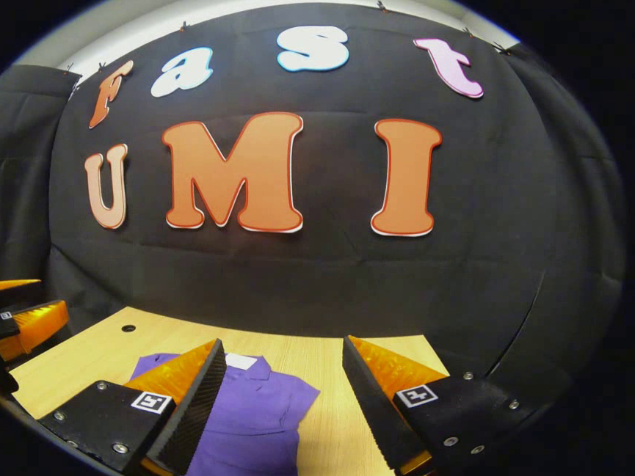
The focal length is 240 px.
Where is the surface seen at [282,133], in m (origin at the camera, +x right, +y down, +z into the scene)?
(-0.068, -0.258, 0.466)

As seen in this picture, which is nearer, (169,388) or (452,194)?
(169,388)

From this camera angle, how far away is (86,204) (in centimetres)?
50.6

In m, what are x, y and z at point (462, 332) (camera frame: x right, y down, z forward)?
(0.533, 0.362, 0.658)

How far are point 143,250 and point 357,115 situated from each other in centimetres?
72.5

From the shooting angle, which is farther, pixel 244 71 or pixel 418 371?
pixel 244 71

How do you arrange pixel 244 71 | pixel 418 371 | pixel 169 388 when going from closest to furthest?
pixel 169 388
pixel 418 371
pixel 244 71

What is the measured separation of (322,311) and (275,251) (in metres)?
0.24

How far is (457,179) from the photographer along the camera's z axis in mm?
496

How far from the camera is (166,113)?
442mm

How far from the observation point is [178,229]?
55.0 centimetres

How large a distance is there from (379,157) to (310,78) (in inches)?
10.39

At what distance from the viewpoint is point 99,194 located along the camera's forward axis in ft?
1.65

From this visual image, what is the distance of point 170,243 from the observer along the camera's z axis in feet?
1.86

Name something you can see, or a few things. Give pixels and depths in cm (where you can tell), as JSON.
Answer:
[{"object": "table", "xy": [98, 355], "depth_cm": 36.1}, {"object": "white tag", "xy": [242, 361], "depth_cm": 51.0}, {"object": "garment", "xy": [259, 428]}]

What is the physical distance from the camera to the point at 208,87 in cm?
43.0

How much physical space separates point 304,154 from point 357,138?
4.97 inches

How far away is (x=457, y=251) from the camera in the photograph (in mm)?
564
